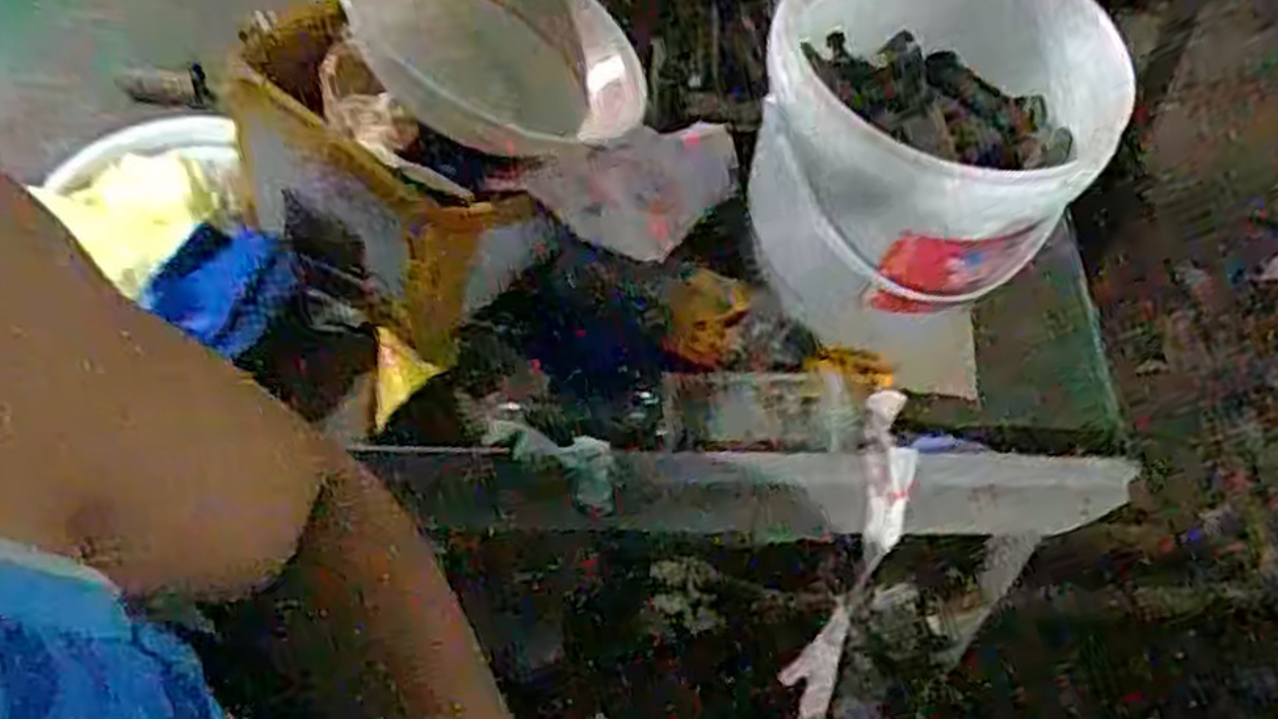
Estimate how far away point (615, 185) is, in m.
0.620
